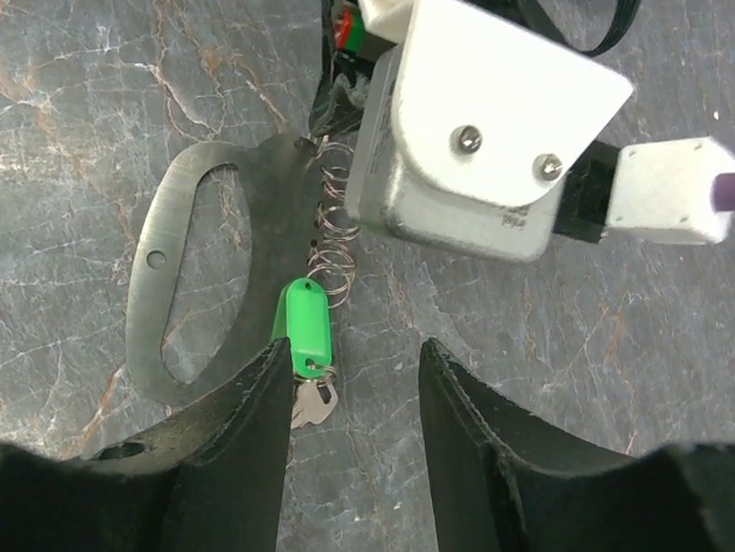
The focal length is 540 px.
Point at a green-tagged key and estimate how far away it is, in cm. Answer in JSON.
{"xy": [303, 316], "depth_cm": 24.9}
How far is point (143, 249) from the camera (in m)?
0.237
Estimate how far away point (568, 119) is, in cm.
10.5
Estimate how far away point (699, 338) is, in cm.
40.9
